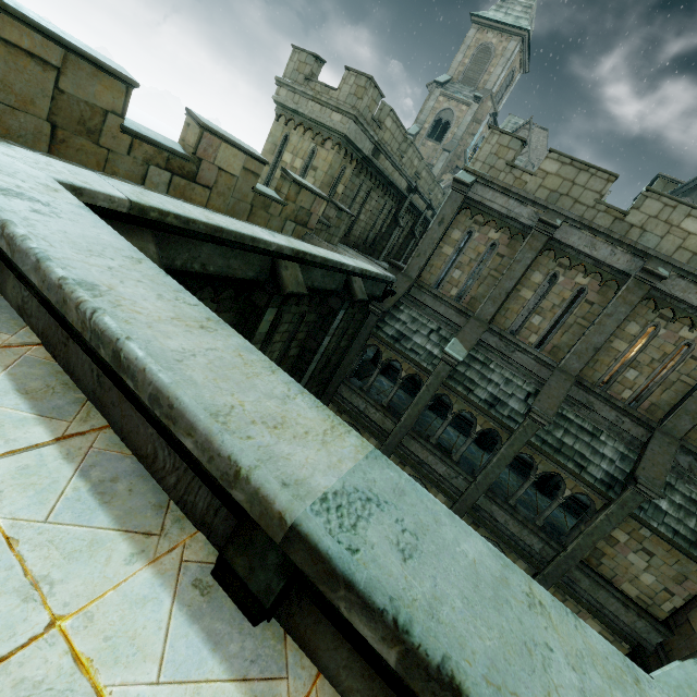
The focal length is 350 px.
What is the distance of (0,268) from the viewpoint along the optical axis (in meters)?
2.42

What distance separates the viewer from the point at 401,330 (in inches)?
517

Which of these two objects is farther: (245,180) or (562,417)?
(562,417)

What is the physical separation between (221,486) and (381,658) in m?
0.92

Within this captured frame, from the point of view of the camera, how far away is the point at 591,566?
35.7 feet

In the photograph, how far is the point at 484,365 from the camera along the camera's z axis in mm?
12375

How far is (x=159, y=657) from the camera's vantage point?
1.26 meters

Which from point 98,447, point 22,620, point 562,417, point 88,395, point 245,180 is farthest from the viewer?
point 562,417

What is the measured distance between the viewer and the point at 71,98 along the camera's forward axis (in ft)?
19.7

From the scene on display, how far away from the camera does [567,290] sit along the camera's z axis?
11531mm

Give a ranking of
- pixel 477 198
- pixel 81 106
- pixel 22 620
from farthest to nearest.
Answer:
1. pixel 477 198
2. pixel 81 106
3. pixel 22 620

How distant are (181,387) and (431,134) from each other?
4505 centimetres

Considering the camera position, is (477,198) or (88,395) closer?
(88,395)

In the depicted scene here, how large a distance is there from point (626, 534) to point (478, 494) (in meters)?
4.17

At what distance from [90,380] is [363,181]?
650 inches

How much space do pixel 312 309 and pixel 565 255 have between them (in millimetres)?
8560

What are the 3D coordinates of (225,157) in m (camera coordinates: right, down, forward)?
(-3.13, -4.88, 8.90)

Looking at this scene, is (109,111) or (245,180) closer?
(109,111)

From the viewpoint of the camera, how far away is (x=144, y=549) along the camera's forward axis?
5.08 ft

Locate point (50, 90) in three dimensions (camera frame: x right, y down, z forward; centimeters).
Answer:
(-492, -426, 576)

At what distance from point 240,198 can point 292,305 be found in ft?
12.6

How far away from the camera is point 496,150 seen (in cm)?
1194

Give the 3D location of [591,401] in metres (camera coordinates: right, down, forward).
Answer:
(8.02, 1.74, 11.48)
